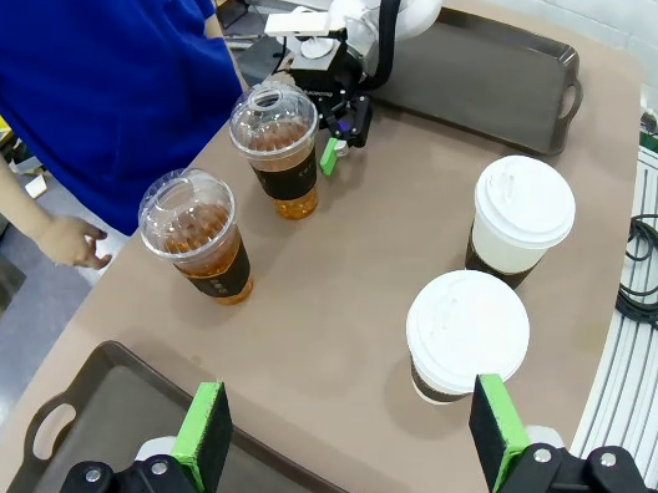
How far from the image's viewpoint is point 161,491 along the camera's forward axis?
86 millimetres

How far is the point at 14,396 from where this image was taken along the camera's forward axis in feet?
4.489

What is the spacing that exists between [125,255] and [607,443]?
71.4 cm

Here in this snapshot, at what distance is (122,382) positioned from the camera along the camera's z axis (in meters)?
0.474

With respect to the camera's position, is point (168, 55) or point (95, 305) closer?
point (95, 305)

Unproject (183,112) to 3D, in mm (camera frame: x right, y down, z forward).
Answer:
(-229, -212, 669)

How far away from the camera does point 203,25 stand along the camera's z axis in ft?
2.111

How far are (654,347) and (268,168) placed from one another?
0.618 meters

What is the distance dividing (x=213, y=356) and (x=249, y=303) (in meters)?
0.075

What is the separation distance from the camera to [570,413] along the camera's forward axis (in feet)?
1.343

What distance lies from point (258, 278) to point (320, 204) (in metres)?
0.123

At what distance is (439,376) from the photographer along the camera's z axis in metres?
0.293

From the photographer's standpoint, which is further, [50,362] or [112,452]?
[50,362]

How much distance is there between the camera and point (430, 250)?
0.521 metres

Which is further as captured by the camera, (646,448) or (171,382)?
(646,448)

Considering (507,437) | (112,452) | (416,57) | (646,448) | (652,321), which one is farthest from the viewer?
(416,57)

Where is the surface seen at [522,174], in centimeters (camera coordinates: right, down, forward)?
(16.5, -6.1, 35.7)

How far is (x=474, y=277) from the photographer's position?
0.325 m

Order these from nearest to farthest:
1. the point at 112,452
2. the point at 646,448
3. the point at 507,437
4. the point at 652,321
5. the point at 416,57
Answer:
the point at 507,437 → the point at 112,452 → the point at 646,448 → the point at 652,321 → the point at 416,57

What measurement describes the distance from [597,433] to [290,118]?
57.0cm

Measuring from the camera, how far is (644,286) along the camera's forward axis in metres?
0.605

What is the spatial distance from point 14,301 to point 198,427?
76.45 inches

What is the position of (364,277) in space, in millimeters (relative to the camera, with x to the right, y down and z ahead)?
(41, 35, 513)
